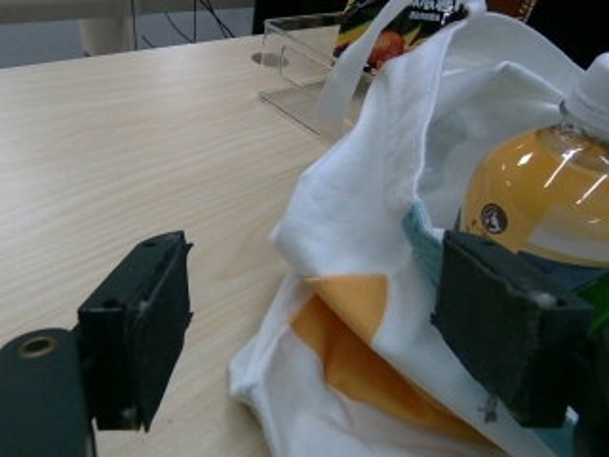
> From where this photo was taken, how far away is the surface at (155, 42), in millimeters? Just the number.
2108
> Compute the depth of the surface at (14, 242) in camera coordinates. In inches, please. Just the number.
9.6
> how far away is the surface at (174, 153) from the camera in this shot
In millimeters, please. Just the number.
345
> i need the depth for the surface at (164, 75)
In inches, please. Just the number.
17.9
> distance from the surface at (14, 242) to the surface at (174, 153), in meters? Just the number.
0.142
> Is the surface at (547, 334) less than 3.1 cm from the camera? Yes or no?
No.
